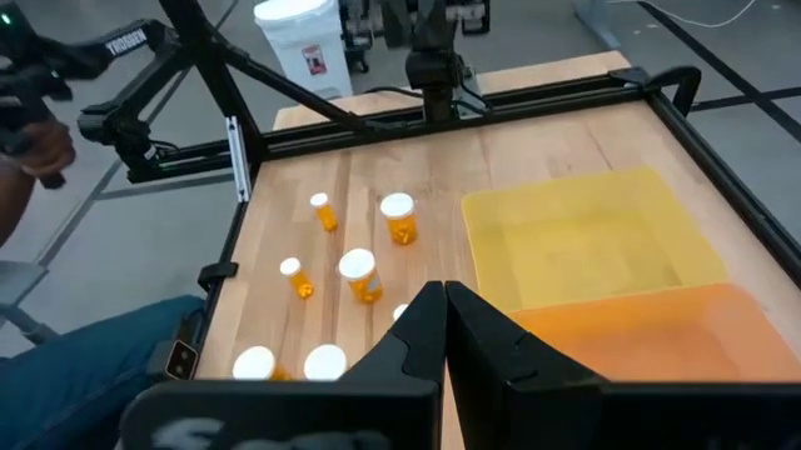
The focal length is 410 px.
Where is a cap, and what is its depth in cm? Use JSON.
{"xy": [327, 360], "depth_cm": 42.2}
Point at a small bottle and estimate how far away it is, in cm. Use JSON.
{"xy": [357, 263], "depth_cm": 50.1}
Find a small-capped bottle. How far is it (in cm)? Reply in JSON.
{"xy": [327, 216], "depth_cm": 61.1}
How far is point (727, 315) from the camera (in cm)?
42.7
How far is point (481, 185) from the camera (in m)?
0.645
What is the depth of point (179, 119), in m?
2.703
